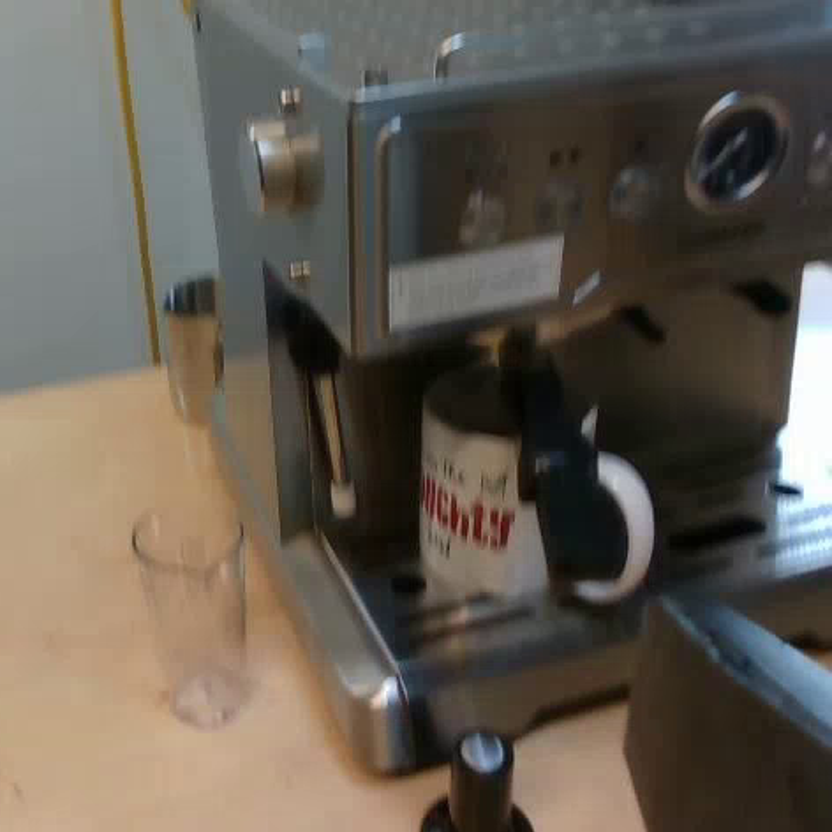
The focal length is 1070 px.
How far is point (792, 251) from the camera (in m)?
0.434
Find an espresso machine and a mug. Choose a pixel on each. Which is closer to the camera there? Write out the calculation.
Espresso machine: pixel (594, 177), depth ≈ 38.7 cm
Mug: pixel (485, 538), depth ≈ 50.5 cm
Compare the depths: 38.7 < 50.5
Closer to the camera: espresso machine
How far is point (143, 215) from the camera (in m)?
1.170
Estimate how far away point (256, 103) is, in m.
0.455
